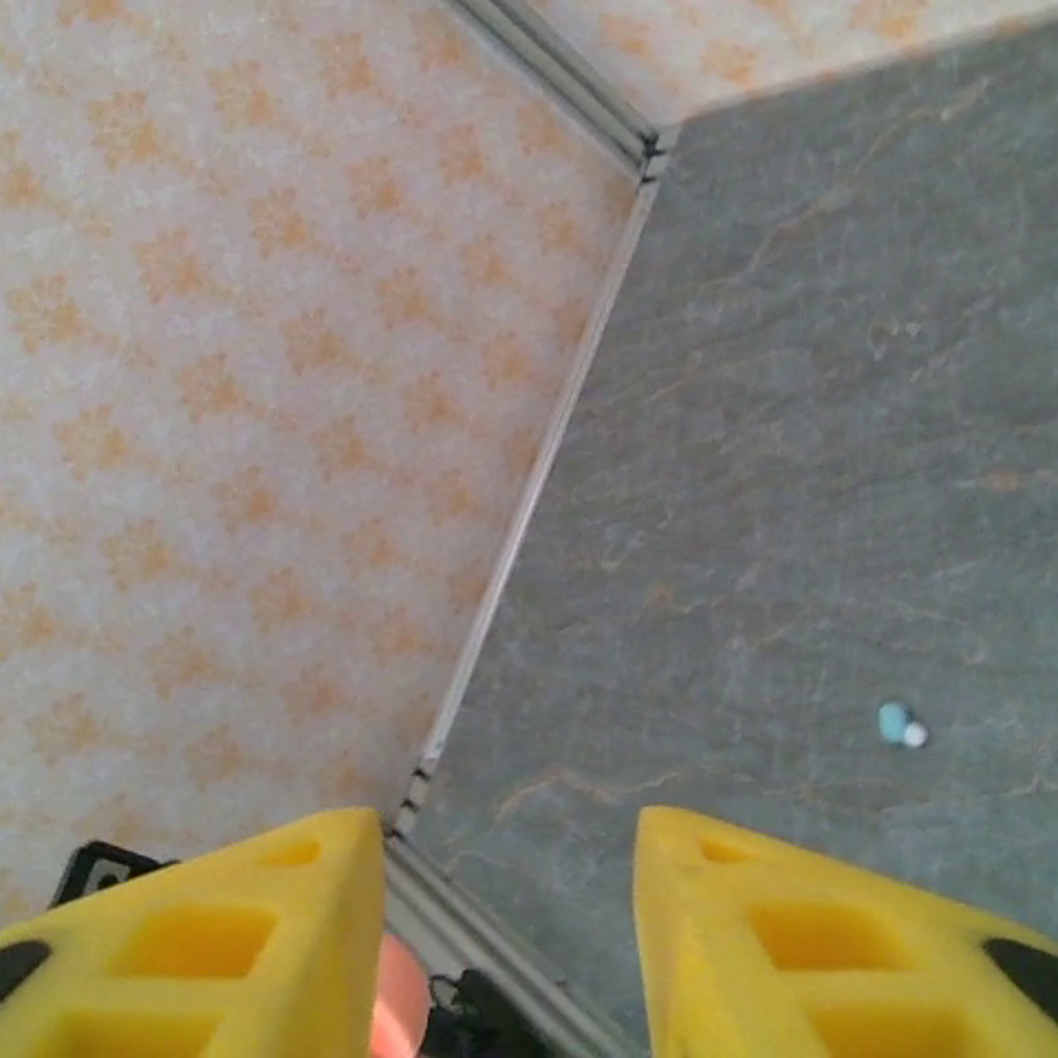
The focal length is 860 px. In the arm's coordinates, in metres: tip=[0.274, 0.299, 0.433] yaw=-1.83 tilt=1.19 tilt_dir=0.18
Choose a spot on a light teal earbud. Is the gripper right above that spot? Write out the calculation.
Light teal earbud: at (895, 724)
Where the gripper would land: right of the image
Error right in the image ≈ -0.117 m
Error up in the image ≈ 0.130 m
Image right, in the arm's axes = (cos(yaw), sin(yaw)) = (cos(-1.83), sin(-1.83)) = (-0.256, -0.967)
Image up, in the arm's axes = (-sin(yaw), cos(yaw)) = (0.967, -0.256)
Move = error right * image right + error up * image up = -0.117 * (-0.256, -0.967) + 0.130 * (0.967, -0.256) = (0.156, 0.080) m
New position = tip + move = (0.274, 0.299) + (0.156, 0.080) = (0.430, 0.379) m
Length of the move = sqrt(0.156^2 + 0.080^2) = 0.175 m
Lined up (within 0.02 m)? 0.175 >= 0.02, so no
